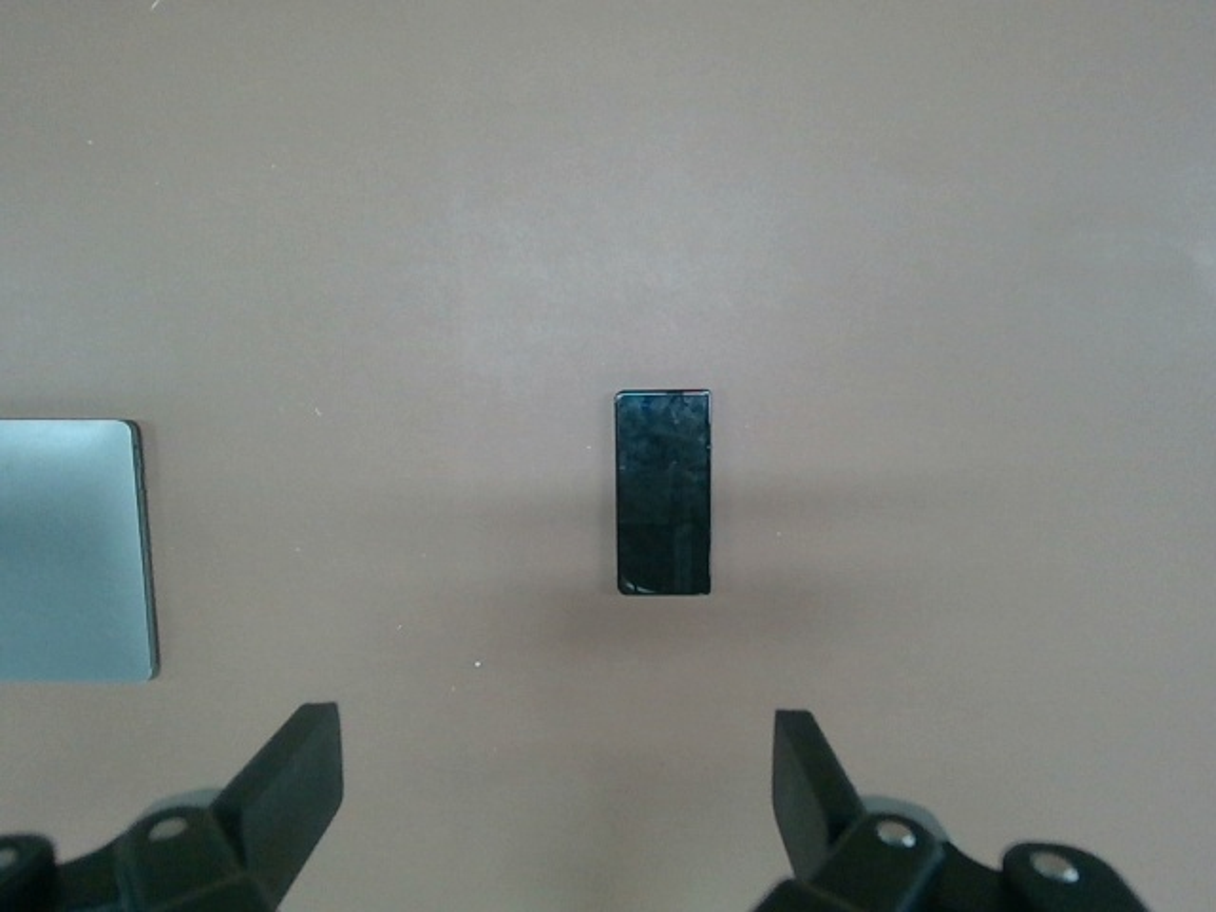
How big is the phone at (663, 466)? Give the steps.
Real span ≈ 15.6 cm
Edge pixels: (663, 392), (663, 593)
Span in the image = 593 − 392 = 201 px
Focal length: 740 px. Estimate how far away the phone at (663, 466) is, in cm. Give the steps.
Depth = focal length × real span ÷ span in the image = 740 × 15.6 ÷ 201 = 57.4 cm
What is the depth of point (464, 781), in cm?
60.2
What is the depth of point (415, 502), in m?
0.574
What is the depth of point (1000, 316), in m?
0.546
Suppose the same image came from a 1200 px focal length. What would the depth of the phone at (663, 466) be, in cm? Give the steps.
Depth = focal length × real span ÷ span in the image = 1200 × 15.6 ÷ 201 = 93.1 cm
